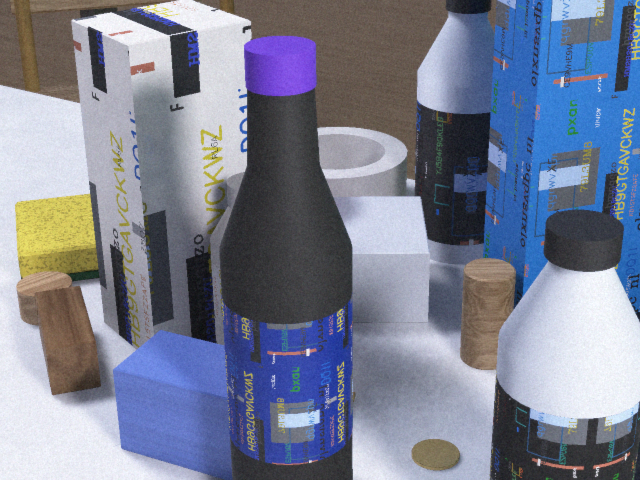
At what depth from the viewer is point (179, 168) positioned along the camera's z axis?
2.113 ft

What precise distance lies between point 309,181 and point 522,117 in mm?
192

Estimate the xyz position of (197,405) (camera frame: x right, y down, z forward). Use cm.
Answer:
(-6.1, 8.3, 57.0)

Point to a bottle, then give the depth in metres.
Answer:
(455,132), 0.759 metres

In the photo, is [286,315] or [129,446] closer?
[286,315]

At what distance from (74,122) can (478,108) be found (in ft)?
1.557

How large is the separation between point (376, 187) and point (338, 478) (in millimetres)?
329

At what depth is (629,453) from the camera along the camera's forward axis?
0.467m

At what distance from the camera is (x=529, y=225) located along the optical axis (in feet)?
2.120

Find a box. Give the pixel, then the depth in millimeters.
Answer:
[176,403], 576 millimeters

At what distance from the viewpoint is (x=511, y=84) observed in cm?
63.9

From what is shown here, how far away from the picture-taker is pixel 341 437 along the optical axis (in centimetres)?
53.7

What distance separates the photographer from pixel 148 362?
0.591 m

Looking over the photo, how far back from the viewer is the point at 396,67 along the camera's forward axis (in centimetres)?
381.2

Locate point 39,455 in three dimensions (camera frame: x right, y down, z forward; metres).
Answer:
(-0.149, 0.115, 0.605)

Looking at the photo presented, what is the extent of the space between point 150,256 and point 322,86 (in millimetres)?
3028

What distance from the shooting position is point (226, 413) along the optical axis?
563 millimetres

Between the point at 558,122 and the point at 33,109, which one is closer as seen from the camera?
the point at 558,122
